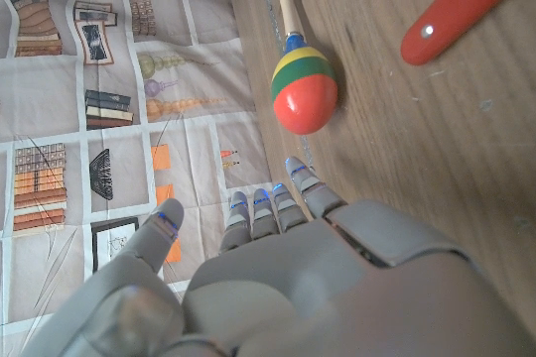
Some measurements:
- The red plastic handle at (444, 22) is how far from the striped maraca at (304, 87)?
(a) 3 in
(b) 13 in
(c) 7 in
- (a)
